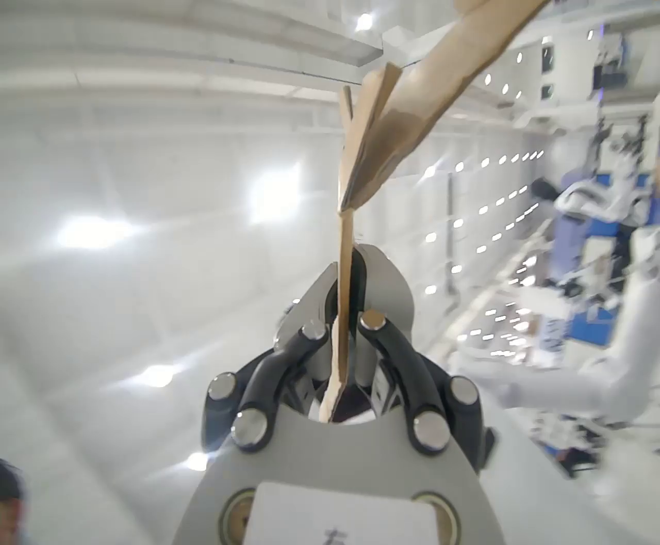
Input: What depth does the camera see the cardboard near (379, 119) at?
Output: 0.08 metres
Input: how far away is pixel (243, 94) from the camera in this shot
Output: 3.53 metres
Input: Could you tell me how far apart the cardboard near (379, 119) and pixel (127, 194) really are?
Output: 4.06 metres
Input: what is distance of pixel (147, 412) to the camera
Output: 3.21 metres
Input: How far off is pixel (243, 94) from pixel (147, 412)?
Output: 4.78 metres
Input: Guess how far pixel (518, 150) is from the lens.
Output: 7.05 metres
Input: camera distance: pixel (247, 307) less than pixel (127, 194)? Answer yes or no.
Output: No
